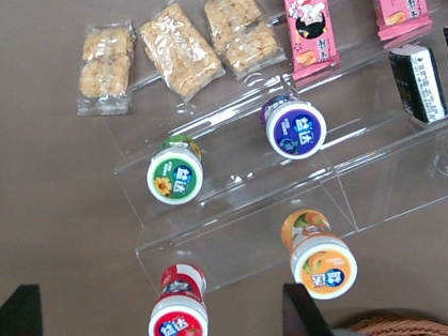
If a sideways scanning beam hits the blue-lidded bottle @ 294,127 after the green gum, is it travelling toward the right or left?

right

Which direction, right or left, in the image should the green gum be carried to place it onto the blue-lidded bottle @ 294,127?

right

